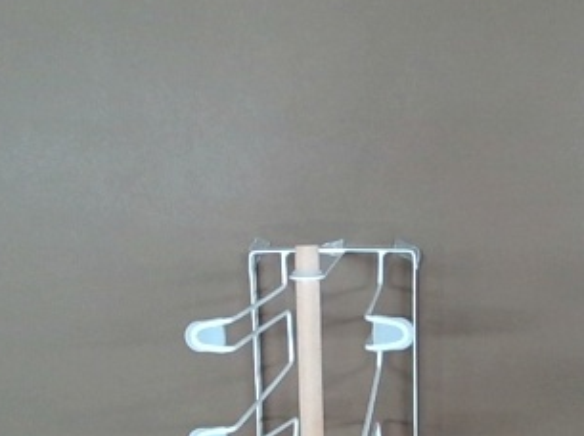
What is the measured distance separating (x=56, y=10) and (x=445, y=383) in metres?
0.423

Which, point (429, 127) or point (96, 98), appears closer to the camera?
point (429, 127)

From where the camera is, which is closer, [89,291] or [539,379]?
[539,379]

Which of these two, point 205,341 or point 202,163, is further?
point 202,163

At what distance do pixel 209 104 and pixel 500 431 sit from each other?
13.81 inches

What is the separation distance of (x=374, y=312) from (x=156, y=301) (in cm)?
17.7

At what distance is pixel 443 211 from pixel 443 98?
0.087 meters

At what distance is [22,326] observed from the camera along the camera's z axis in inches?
24.97

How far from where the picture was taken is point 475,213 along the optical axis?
0.576 metres

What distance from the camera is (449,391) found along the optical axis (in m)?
0.583

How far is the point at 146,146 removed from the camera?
24.19 inches

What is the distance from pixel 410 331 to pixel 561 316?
7.95 inches

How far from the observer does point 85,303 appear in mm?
626

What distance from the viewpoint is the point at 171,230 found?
0.613 meters

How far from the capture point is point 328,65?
591mm

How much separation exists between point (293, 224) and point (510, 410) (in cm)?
23.1

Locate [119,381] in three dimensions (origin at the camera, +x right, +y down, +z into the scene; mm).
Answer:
(-140, 136, 623)

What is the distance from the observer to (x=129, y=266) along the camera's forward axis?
2.032ft

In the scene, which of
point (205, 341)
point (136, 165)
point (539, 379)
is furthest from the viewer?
point (136, 165)

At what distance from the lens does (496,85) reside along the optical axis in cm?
57.1

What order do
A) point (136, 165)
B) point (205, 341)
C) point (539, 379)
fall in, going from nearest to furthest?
1. point (205, 341)
2. point (539, 379)
3. point (136, 165)

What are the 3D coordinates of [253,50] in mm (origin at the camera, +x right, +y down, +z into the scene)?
(-27, -128, 599)

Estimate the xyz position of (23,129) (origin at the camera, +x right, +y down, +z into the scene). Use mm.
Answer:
(-209, -68, 629)
